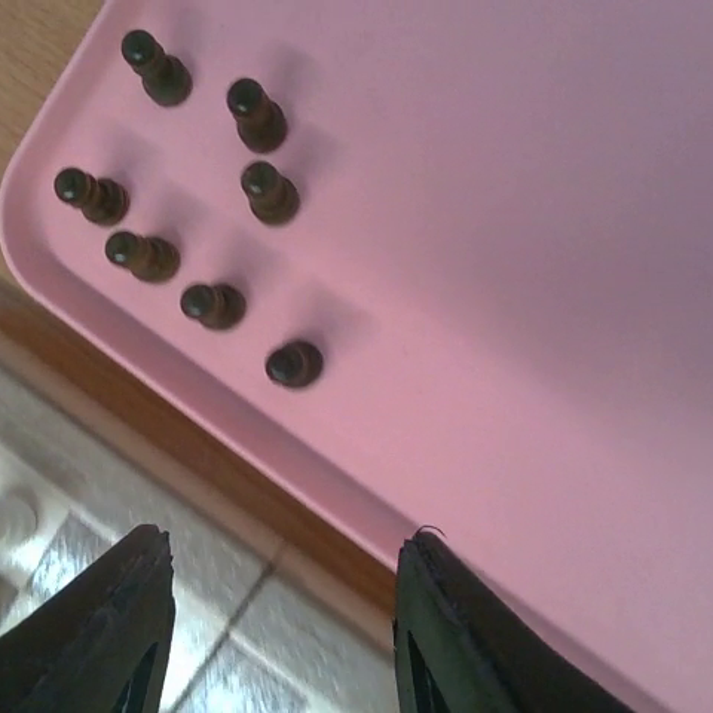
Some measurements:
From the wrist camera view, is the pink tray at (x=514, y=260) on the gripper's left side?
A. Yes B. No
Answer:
B. No
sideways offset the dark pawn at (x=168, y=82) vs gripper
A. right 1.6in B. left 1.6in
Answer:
B. left 1.6in
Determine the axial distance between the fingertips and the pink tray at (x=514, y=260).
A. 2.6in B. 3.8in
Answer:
B. 3.8in
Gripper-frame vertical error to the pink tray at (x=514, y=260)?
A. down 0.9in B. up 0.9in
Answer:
B. up 0.9in
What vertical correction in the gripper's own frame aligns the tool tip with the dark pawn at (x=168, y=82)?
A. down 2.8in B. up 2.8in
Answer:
B. up 2.8in
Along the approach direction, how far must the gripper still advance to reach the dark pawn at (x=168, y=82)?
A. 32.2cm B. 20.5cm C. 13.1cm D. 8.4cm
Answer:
C. 13.1cm
